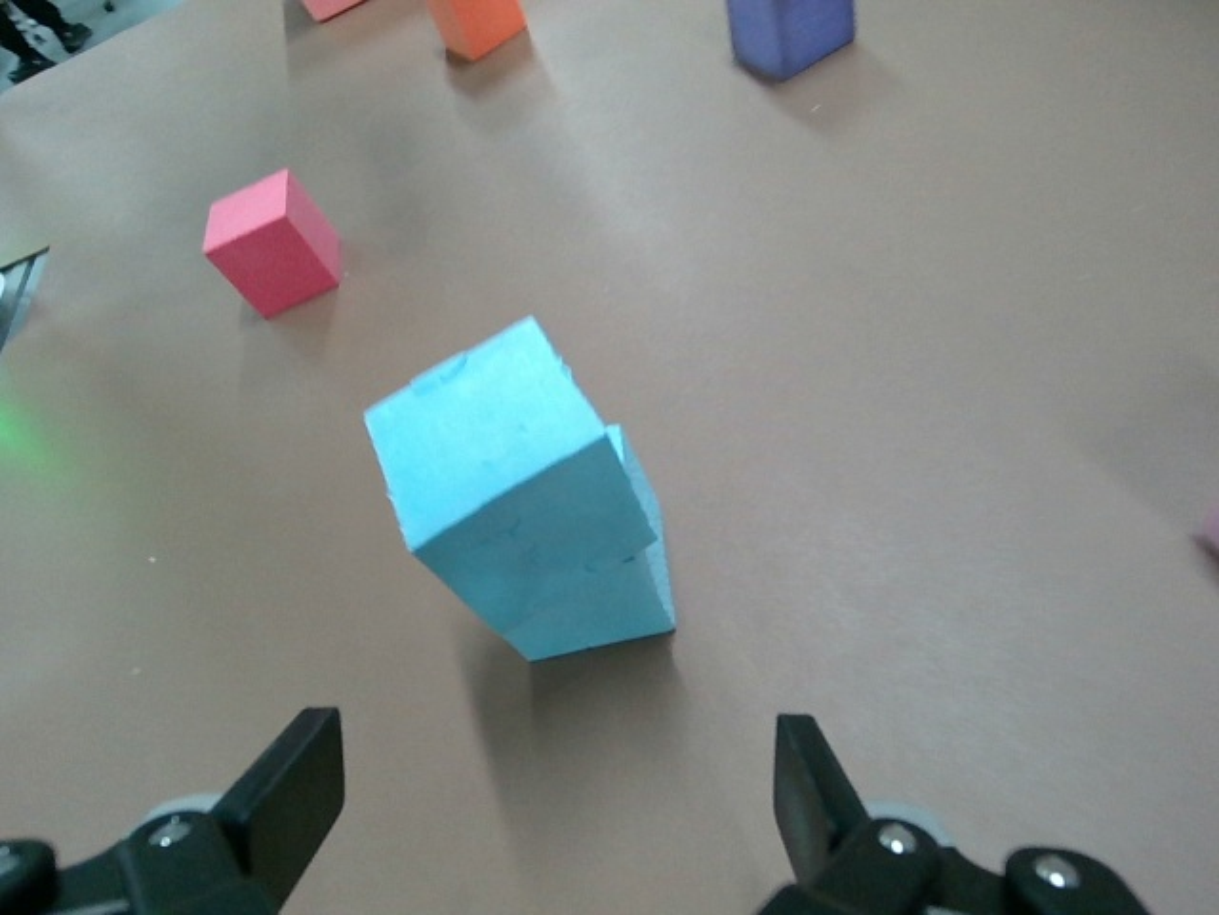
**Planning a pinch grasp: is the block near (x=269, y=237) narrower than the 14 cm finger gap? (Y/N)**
Y.

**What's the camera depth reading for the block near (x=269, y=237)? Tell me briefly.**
Roughly 46.7 cm from the viewpoint.

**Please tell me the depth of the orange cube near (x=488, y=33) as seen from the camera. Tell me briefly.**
About 64.4 cm from the camera.

